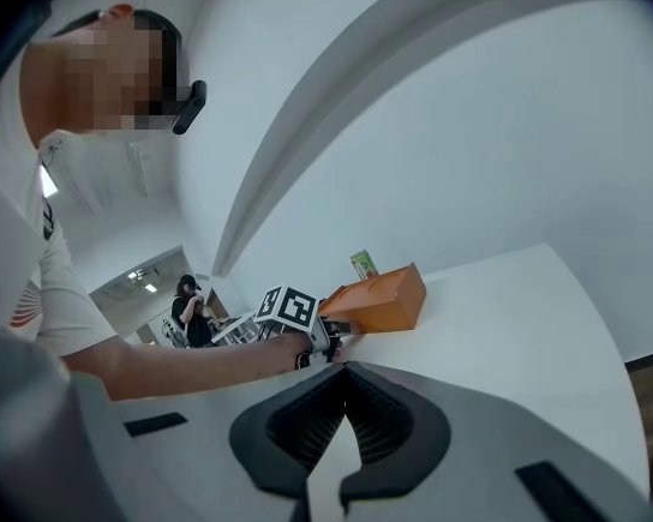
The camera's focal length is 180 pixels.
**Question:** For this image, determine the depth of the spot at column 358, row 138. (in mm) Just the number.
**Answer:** 588

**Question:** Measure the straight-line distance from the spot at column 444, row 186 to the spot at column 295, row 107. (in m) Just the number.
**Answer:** 0.60

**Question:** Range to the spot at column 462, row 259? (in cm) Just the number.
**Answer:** 51

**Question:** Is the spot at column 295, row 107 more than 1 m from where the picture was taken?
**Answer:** no

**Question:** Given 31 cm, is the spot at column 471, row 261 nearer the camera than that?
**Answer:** no

